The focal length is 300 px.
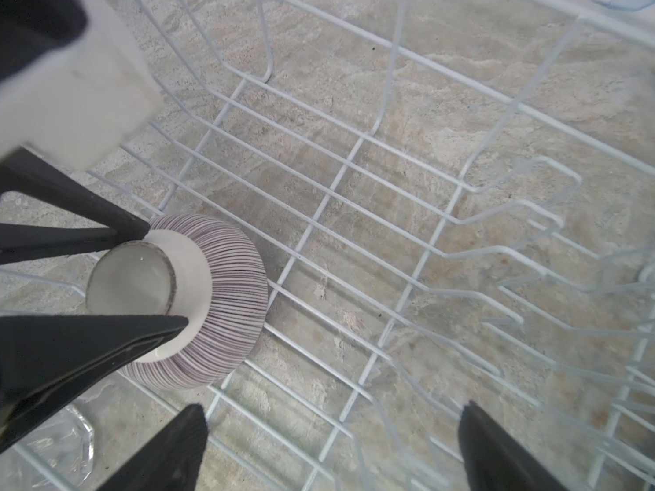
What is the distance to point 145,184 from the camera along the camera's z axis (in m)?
0.262

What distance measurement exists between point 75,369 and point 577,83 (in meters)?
0.369

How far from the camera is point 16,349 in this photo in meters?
0.077

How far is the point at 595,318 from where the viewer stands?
0.693 ft

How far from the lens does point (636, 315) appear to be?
0.687 feet

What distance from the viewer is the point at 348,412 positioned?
0.696 ft

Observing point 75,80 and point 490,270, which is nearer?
point 75,80

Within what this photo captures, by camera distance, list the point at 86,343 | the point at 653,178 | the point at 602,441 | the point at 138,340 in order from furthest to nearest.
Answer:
the point at 653,178 → the point at 602,441 → the point at 138,340 → the point at 86,343

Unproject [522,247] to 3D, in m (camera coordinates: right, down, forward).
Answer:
(0.151, 0.002, 0.226)

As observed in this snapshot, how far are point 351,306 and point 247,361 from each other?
0.086 meters

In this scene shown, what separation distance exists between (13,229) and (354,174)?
0.674ft

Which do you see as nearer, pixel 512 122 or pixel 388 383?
pixel 388 383

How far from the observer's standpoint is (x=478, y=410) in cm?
8.3

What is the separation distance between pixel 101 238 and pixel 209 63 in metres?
0.202

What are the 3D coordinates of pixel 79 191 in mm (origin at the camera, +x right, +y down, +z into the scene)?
(-109, -22, 132)

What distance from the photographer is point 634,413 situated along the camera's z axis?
197 mm

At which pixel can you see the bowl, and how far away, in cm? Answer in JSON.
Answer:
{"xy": [229, 299], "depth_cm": 18.0}

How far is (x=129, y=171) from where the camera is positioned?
0.874 feet
